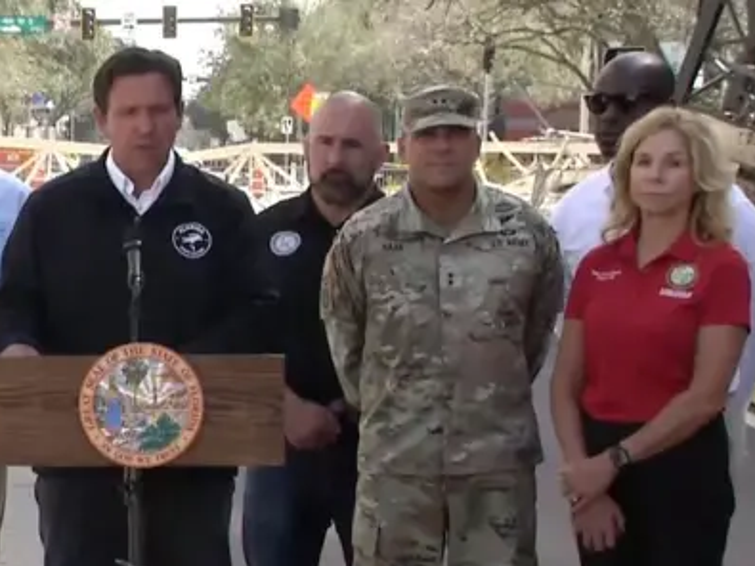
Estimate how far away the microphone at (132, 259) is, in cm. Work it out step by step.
Opposite edges: (133, 218), (137, 294)
Real size parallel to the image plane ~ 19.1 cm
Size in the image = sqrt((137 - 133)**2 + (294 - 218)**2) = 76 px
Focal length ~ 1650 px
Distance from the camera = focal length * real size / size in the image = 1650 * 19.1 / 76 = 414.7 cm
